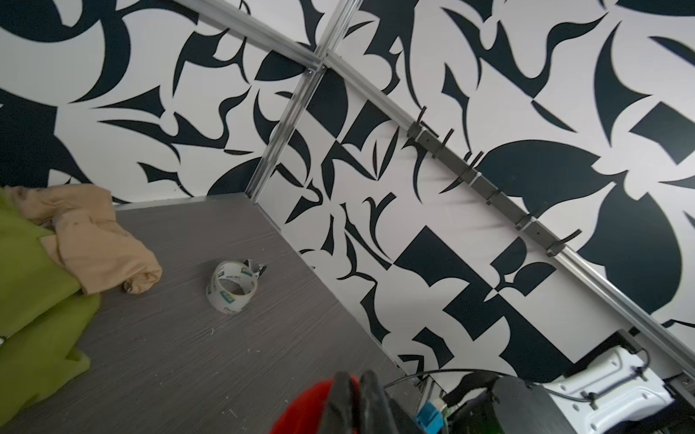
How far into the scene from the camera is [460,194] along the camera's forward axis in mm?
686

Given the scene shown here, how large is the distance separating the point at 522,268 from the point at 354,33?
2.185ft

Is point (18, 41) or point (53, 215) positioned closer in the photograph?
point (18, 41)

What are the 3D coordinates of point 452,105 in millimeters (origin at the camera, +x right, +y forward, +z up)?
(242, 670, 237)

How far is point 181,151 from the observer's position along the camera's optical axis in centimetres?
68.3

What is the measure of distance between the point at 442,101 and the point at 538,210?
0.31 metres

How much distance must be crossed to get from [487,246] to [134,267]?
0.69 m

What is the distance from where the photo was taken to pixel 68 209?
47.7cm

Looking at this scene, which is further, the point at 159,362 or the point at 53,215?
the point at 53,215

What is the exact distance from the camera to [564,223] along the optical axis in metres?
0.60

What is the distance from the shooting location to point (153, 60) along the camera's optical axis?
524 mm

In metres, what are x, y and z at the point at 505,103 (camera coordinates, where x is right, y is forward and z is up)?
(0.339, 0.623, 0.225)

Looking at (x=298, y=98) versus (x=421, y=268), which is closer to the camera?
(x=421, y=268)

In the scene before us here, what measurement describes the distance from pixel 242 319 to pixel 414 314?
435mm

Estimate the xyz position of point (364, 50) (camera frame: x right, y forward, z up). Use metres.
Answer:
(0.046, 0.749, 0.394)

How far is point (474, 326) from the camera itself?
709 mm

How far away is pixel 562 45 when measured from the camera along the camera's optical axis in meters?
0.57

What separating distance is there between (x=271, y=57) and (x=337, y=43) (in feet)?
0.61

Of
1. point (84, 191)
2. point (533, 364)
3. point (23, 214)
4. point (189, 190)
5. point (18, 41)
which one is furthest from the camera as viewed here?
point (189, 190)

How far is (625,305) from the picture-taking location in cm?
55.2

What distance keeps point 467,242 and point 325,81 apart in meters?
0.54

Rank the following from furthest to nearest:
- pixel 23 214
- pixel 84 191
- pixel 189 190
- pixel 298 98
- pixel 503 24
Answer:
pixel 298 98, pixel 189 190, pixel 503 24, pixel 84 191, pixel 23 214

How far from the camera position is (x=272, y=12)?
624 millimetres
